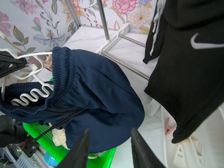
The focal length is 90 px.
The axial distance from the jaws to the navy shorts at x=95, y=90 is 11.5 cm.
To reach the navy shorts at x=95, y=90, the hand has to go left.
